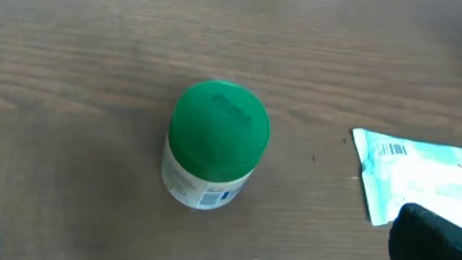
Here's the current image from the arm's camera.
Relative to my fingers, the green-capped bottle at (x=216, y=142) is on my right.
The approach depth from the fingertips to the green-capped bottle at (x=216, y=142) is about 14.9 centimeters.
